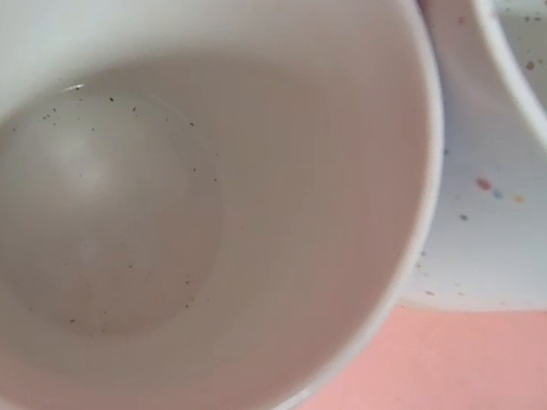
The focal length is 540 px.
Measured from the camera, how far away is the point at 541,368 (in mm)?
190

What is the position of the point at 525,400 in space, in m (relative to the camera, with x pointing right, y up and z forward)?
(0.073, -0.056, 0.185)

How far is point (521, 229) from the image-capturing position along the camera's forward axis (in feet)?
0.306

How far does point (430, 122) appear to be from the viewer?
0.083 meters

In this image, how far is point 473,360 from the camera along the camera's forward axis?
18.2 cm

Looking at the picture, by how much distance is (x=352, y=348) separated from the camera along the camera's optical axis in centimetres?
7.3

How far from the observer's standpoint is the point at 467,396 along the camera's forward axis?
0.585 ft

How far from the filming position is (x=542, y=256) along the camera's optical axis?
9.6 cm

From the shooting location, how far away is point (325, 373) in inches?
2.78

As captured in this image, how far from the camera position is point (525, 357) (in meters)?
0.188
